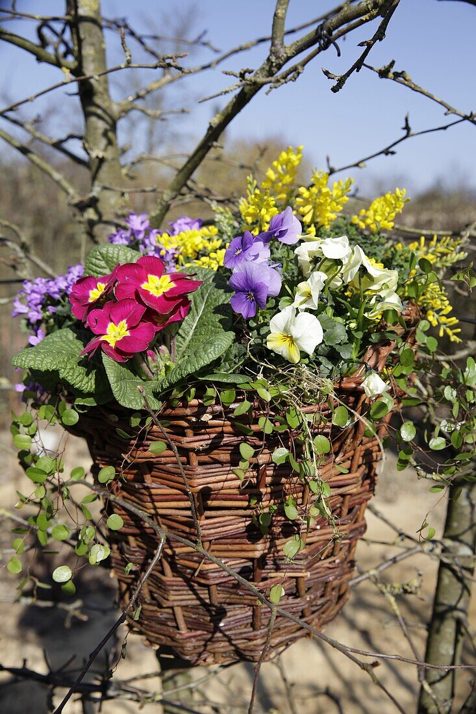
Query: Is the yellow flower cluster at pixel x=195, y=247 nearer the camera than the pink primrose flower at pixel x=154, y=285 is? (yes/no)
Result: No
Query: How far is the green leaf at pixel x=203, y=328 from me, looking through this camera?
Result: Around 50.3 centimetres
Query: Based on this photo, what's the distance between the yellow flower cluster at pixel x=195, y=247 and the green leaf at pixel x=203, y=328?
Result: Around 8.8 centimetres
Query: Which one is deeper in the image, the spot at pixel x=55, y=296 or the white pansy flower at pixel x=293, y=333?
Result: The spot at pixel x=55, y=296
